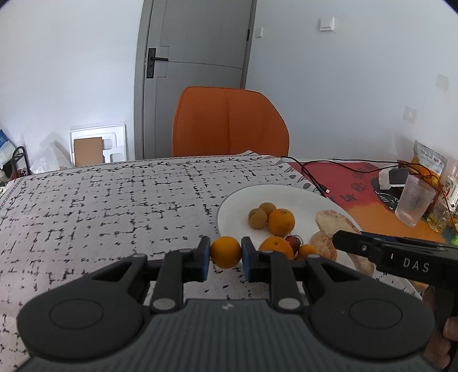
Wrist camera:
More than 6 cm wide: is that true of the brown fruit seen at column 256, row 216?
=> nope
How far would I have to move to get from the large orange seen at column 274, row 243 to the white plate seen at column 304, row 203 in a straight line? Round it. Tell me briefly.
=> 13 cm or so.
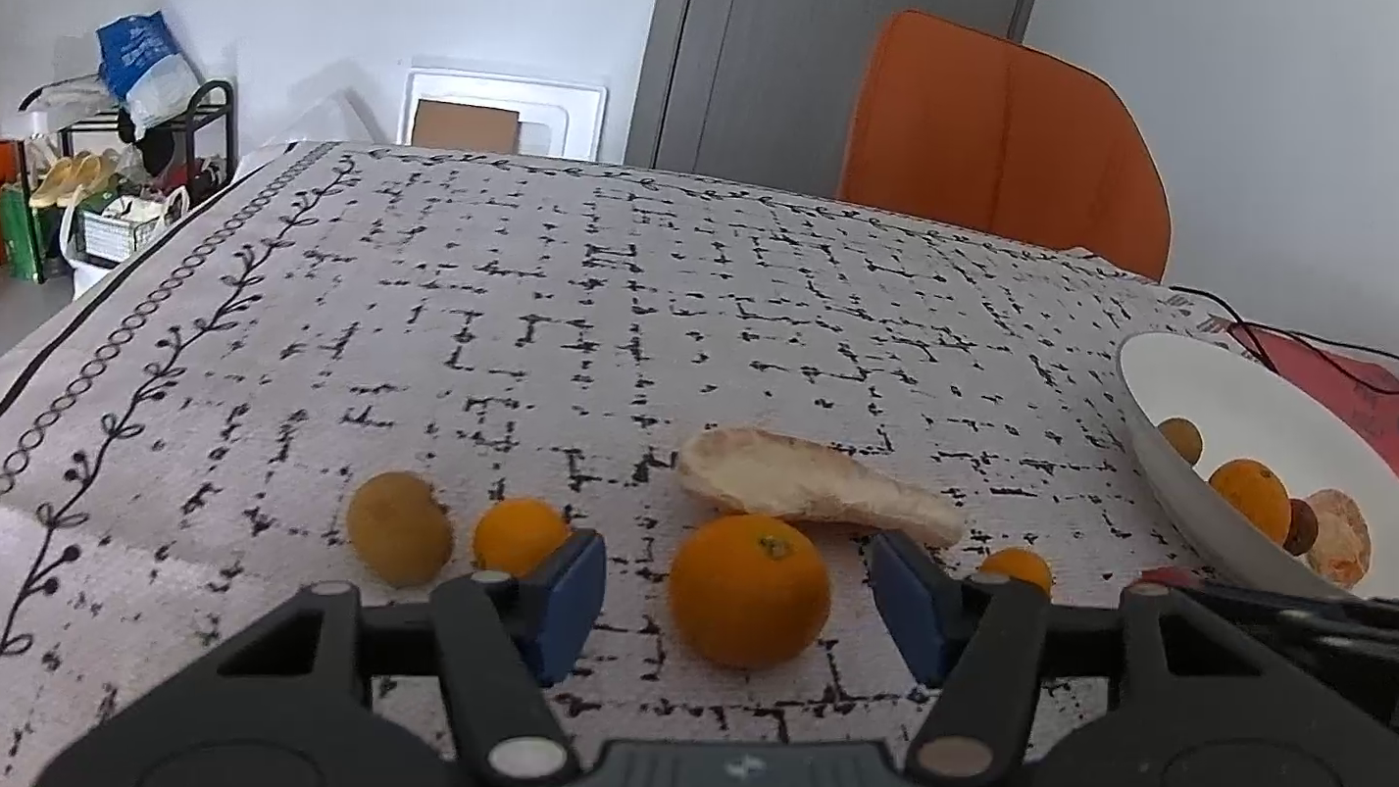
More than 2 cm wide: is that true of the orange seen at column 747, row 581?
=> yep
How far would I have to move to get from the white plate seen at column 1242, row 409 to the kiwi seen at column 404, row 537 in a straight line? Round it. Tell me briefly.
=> 39 cm or so.
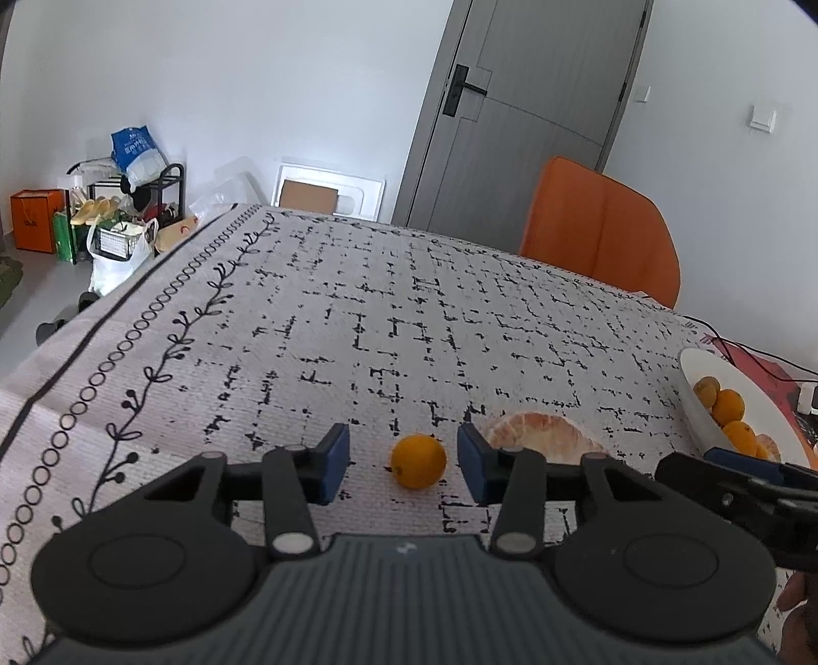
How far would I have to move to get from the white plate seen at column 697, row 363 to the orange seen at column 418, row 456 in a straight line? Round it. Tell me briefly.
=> 32 cm or so.
